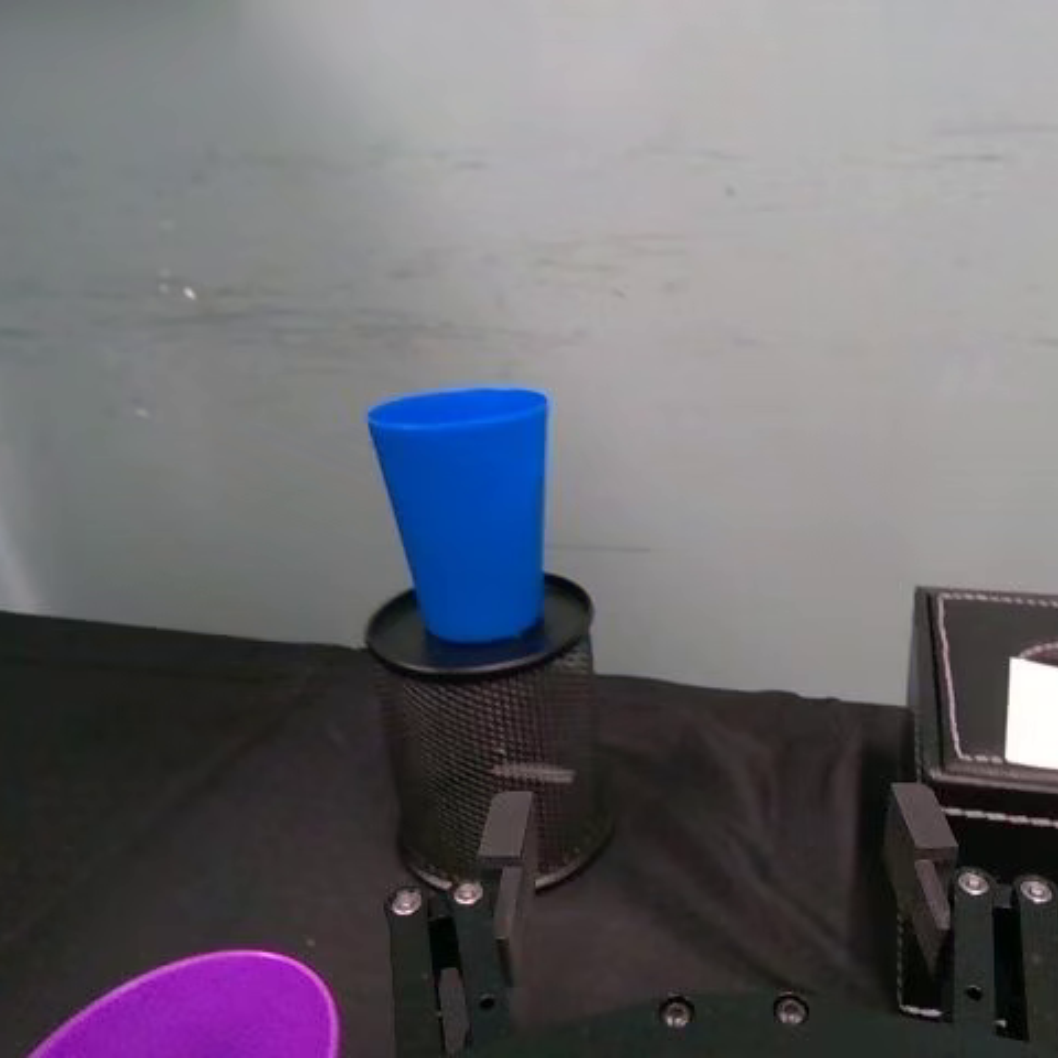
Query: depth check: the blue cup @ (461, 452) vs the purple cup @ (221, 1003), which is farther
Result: Farther: the blue cup
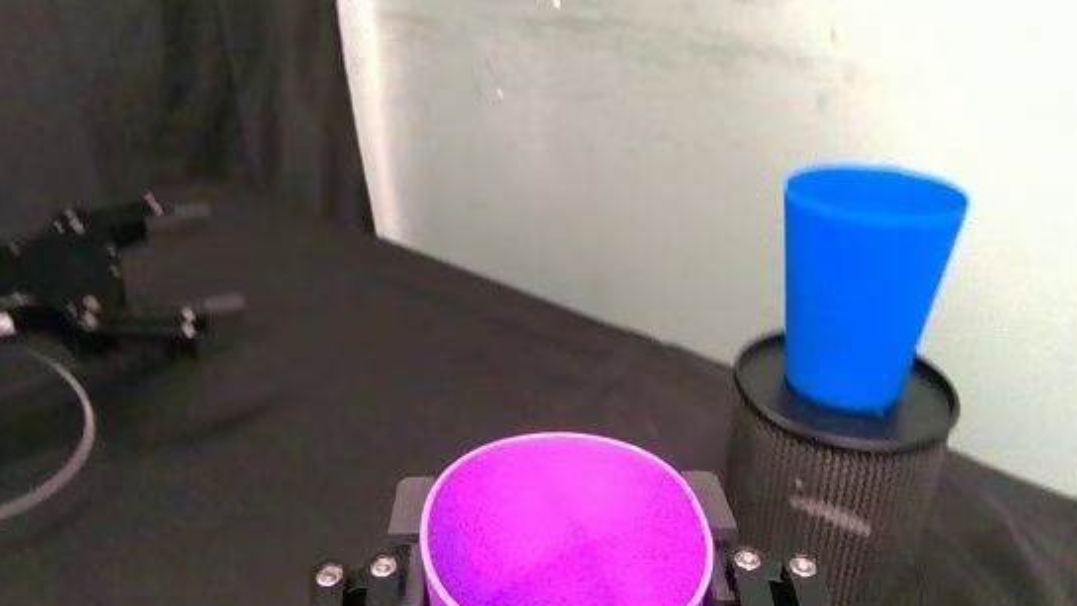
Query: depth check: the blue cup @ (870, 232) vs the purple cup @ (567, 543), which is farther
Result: Farther: the blue cup
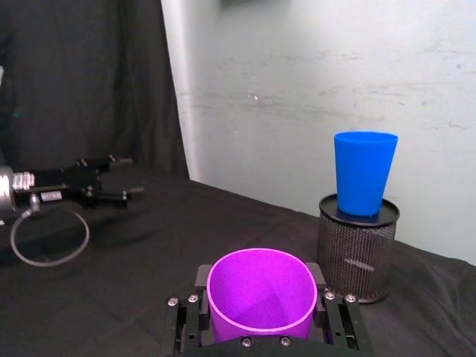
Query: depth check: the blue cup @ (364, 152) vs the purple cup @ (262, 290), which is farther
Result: Farther: the blue cup
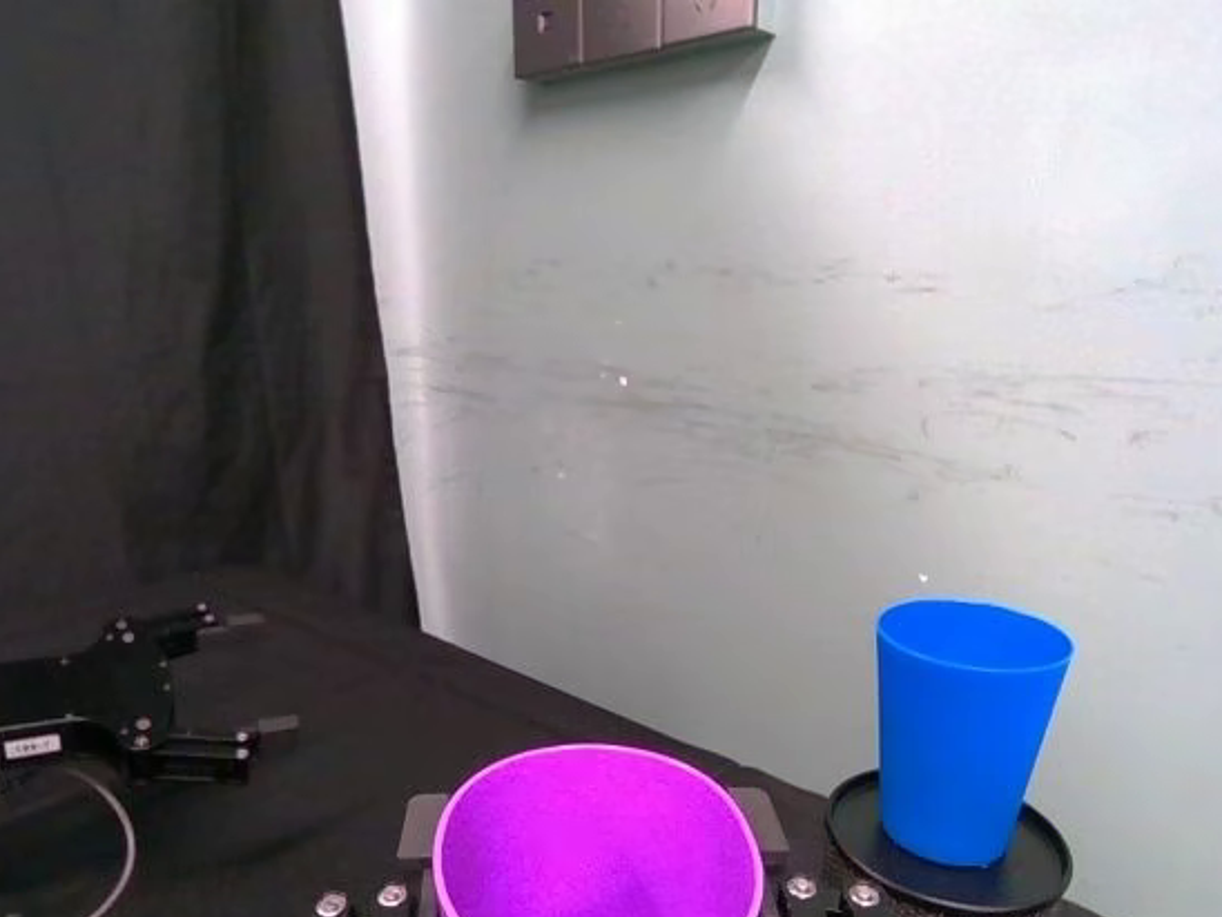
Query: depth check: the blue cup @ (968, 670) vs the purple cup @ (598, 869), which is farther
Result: Farther: the blue cup
